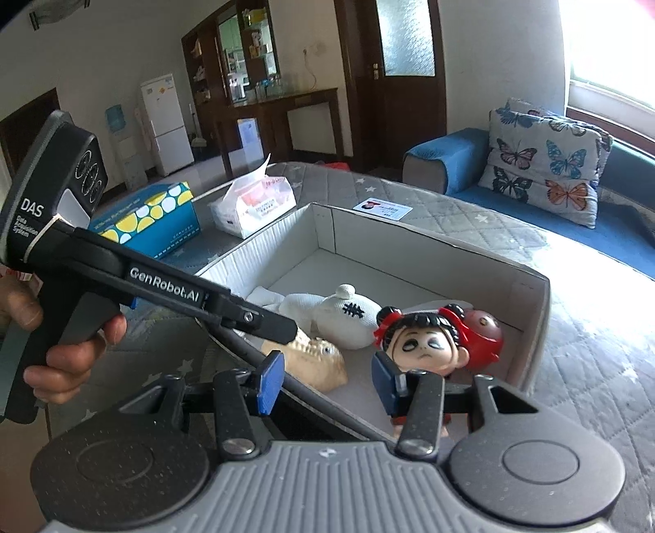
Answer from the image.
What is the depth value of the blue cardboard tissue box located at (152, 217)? 41 centimetres
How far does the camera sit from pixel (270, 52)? 246 centimetres
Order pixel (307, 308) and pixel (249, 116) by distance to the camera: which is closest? Pixel (307, 308)
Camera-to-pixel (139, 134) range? 334 centimetres
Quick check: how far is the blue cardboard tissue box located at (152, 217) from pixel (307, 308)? 32 centimetres
